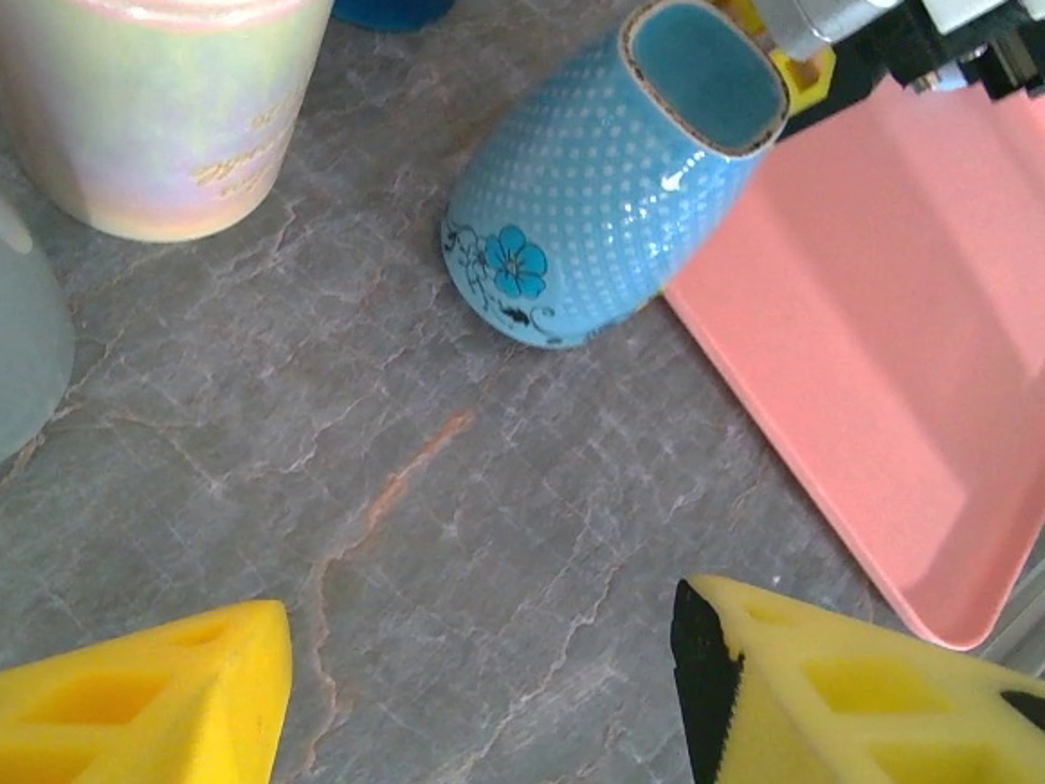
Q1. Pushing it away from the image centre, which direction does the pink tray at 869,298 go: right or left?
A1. right

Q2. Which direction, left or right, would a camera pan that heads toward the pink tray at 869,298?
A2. right

